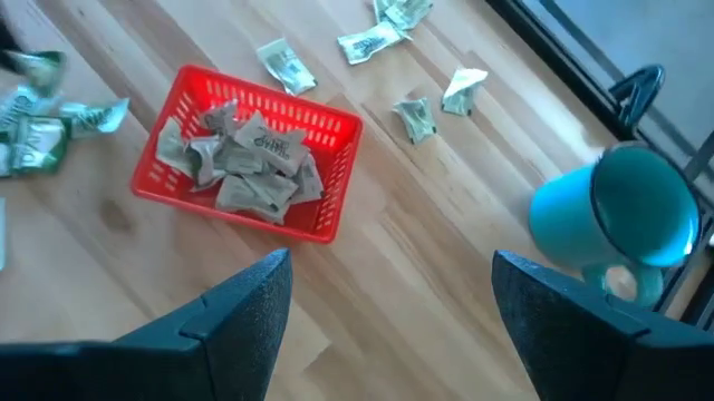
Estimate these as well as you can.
Q1. How far is the green packet at x=38, y=150 displaced sideways from the gripper fingers? Report lengths in meters. Round it.
A1. 0.28 meters left

Q2. So is the red basket at x=204, y=88 left of the fingers, or right of them?
A2. Left

Q3. Along the viewing direction, how far away is the red basket at x=204, y=88? Report lengths in meters. Round it.
A3. 0.31 meters

